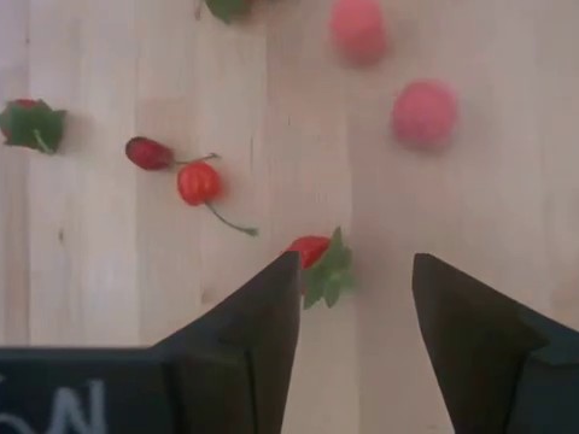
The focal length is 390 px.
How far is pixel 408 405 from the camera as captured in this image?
19.2 cm

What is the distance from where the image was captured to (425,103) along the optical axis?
171 mm

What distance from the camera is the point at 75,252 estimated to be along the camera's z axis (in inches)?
10.73

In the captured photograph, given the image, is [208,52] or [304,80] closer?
[304,80]

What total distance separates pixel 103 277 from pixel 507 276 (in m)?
0.240

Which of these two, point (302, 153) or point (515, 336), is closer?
point (515, 336)

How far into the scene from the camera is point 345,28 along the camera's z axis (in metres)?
0.192

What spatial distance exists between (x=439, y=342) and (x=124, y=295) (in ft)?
0.723

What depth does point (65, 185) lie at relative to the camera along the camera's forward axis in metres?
0.278

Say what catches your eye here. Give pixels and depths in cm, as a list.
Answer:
- green-topped strawberry [321,258]: 18.1 cm

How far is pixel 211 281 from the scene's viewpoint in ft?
0.770

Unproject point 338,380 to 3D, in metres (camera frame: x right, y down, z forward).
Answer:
(0.026, 0.086, 0.205)

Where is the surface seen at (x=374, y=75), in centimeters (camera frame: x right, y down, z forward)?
(4.6, -7.6, 20.5)

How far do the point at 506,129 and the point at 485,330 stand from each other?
0.488ft

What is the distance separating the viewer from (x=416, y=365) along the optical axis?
0.628 feet

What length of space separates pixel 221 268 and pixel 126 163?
0.096m

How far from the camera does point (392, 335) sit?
0.196m

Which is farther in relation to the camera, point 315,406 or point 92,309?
point 92,309
